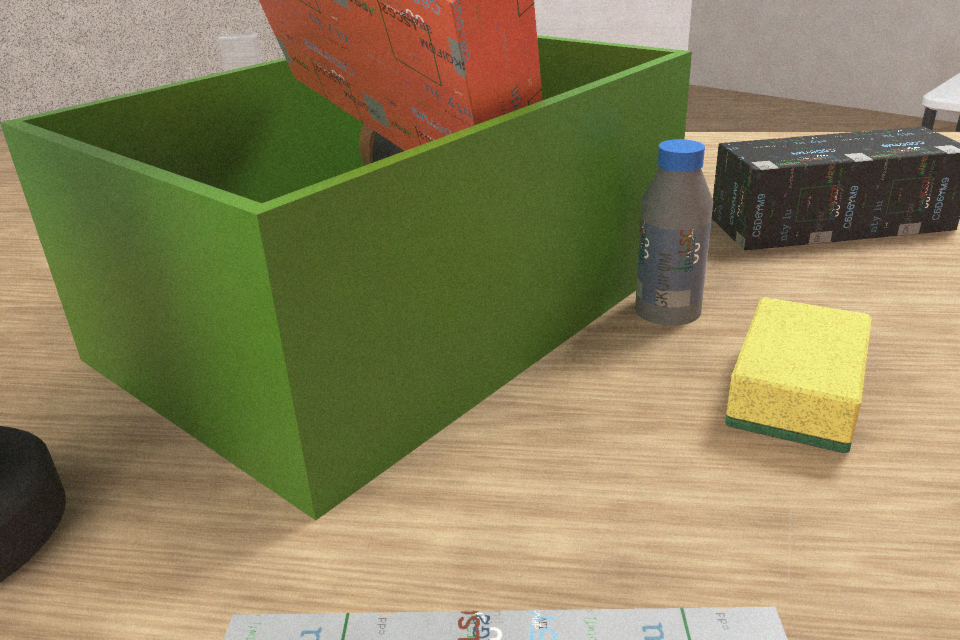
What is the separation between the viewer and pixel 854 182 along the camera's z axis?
656mm

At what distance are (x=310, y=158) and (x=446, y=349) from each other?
0.28 meters

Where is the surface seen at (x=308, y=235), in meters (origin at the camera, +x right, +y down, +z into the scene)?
(-0.076, -0.038, 0.353)

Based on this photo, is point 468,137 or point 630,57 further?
point 630,57

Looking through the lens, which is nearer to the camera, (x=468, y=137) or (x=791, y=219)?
(x=468, y=137)

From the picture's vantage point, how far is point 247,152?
607 mm

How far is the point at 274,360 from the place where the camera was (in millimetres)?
371

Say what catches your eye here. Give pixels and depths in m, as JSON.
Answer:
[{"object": "box", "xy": [837, 187], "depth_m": 0.657}, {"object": "bottle", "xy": [674, 236], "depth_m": 0.537}]

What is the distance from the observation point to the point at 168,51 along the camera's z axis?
3.04 m

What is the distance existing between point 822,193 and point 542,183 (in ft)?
1.00

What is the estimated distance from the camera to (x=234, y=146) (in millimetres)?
597

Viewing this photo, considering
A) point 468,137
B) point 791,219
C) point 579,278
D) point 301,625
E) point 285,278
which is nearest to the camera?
point 301,625

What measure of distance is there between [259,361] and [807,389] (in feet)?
0.95

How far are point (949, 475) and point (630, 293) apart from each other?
0.26 m

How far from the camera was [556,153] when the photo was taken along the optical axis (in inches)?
18.98

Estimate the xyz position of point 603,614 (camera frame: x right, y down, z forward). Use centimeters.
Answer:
(5.0, 11.9, 32.1)

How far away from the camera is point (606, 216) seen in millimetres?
551

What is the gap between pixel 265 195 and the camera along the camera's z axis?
0.63 metres
